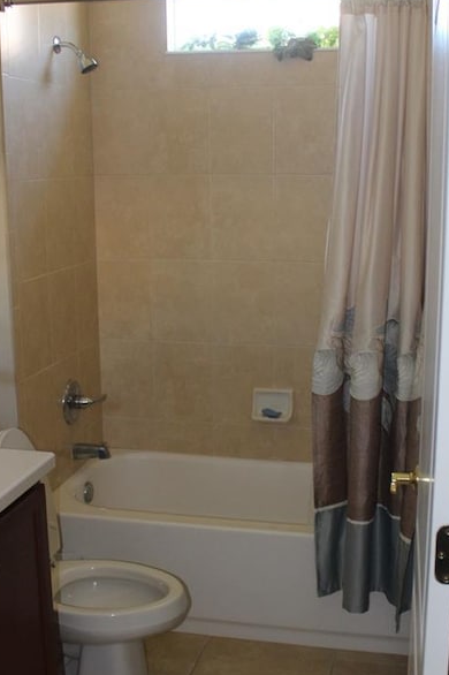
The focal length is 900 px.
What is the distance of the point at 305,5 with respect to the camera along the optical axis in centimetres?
336

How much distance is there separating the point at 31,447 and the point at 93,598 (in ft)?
1.74

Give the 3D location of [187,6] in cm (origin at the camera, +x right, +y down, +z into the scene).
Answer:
(-14, -125, 345)

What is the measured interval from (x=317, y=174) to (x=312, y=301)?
477 mm

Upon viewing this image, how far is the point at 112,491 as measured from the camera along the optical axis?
3.63 meters

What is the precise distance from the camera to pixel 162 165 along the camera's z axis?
3.51 meters

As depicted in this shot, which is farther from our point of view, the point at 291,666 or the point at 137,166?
the point at 137,166

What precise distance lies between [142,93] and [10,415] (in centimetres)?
136

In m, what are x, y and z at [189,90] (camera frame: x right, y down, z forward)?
(-0.13, -0.93, 3.42)

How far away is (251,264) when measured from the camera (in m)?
3.50

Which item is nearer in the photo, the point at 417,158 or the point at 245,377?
the point at 417,158

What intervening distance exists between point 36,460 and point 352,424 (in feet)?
3.33

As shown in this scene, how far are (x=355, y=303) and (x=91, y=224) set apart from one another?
1.32 metres

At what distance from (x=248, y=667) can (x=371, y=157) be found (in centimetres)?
165

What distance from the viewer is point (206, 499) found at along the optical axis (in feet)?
12.0

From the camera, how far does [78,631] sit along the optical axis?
98.8 inches

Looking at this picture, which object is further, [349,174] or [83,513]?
[83,513]

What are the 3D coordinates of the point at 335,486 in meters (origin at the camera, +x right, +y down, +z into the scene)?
(0.35, 0.47, 2.82)

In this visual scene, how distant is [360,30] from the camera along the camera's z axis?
2.66 meters

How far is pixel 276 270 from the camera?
3.48 metres

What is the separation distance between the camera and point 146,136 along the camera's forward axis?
11.5ft
